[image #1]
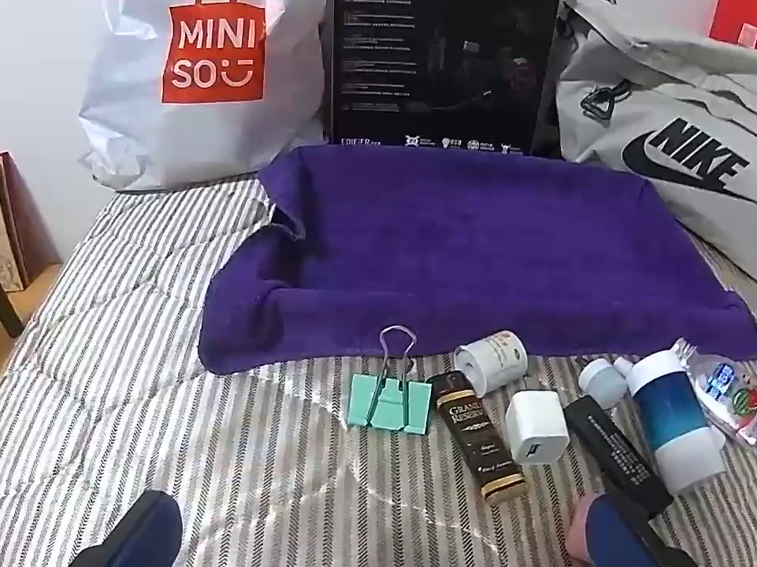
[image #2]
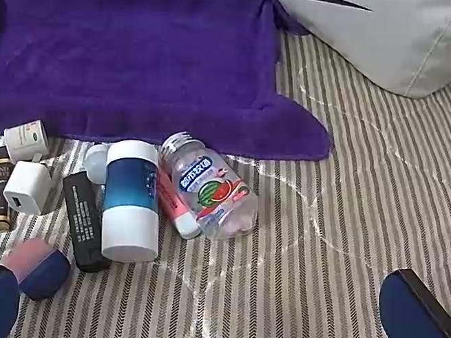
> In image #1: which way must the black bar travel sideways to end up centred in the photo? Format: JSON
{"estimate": "left"}
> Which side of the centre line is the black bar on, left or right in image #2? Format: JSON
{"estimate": "left"}
